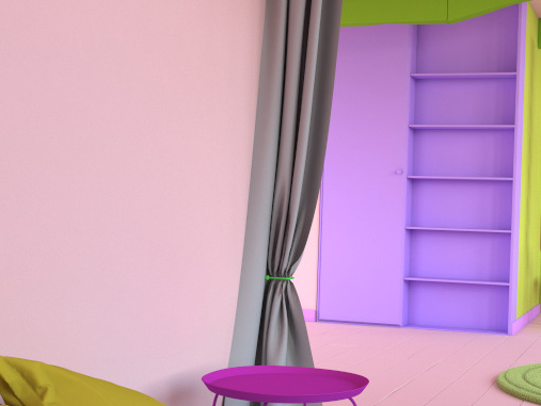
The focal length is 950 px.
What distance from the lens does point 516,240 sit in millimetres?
8430

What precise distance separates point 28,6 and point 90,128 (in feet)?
1.47

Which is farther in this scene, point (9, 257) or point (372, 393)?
point (372, 393)

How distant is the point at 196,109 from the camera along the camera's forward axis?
3677 mm

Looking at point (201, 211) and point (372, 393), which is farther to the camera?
point (372, 393)

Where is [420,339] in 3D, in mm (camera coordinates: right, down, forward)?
(1267, 1151, 7886)

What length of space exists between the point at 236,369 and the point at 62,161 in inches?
45.4

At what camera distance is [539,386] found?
554 centimetres

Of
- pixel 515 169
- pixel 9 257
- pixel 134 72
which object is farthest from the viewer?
pixel 515 169

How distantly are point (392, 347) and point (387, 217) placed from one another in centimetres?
168

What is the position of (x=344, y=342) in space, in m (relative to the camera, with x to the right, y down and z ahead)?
(0.59, 1.13, 7.58)

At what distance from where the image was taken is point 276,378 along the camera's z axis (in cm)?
353

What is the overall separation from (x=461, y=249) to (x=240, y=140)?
16.5 feet

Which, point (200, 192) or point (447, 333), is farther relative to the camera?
point (447, 333)

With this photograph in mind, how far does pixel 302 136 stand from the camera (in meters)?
4.14

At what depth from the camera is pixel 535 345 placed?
301 inches

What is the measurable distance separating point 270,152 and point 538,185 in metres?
6.36

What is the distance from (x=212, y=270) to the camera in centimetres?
384

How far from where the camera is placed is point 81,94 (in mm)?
2965

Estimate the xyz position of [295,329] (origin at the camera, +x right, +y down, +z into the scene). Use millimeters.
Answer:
(110, 560, 4172)

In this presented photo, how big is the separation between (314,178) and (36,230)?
171cm

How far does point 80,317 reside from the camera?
2.99 m

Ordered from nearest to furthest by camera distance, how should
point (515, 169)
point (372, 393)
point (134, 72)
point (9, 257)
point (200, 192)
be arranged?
point (9, 257) → point (134, 72) → point (200, 192) → point (372, 393) → point (515, 169)
